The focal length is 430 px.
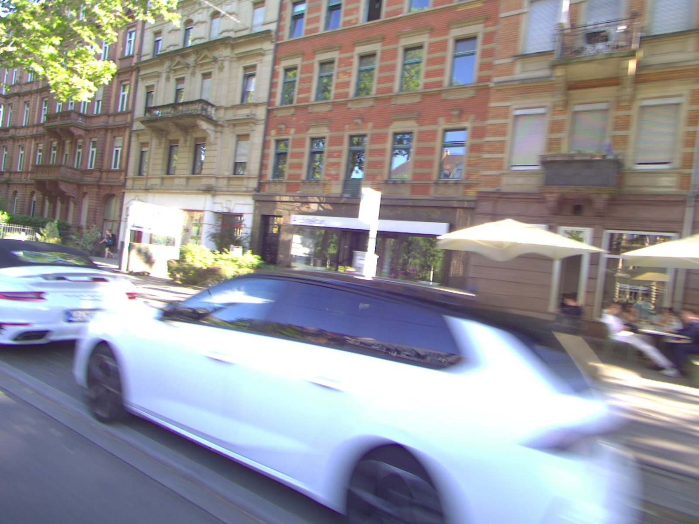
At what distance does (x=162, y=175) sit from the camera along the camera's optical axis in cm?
2658

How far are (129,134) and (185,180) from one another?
7259mm

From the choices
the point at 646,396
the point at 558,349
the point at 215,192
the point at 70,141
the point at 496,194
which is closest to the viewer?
the point at 558,349

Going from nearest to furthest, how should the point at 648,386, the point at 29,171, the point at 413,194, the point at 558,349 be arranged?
the point at 558,349 → the point at 648,386 → the point at 413,194 → the point at 29,171

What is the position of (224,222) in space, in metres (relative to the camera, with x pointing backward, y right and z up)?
(-24.76, -7.02, 2.15)

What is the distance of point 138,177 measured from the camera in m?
28.1

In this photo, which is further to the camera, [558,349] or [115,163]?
[115,163]

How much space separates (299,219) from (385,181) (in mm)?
4458

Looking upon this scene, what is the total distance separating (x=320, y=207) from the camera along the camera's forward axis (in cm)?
1989

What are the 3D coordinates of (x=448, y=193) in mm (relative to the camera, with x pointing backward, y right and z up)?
(-16509, 3831, 2533)

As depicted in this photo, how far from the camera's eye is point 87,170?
31413 mm

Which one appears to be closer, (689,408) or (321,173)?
(689,408)

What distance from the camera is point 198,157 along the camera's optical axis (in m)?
25.6

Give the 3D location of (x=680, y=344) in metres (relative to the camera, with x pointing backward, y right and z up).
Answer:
(-8.38, 6.73, -1.61)

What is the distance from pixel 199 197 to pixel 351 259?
10.5 metres

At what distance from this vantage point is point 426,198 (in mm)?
17020

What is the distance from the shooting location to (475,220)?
51.4 ft

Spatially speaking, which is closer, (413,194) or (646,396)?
(646,396)

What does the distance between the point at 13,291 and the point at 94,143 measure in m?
32.0

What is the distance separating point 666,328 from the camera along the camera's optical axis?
32.2 ft

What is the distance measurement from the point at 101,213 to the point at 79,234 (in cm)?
410

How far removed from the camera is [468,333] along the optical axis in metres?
2.22

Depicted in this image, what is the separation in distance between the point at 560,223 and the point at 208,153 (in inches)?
726
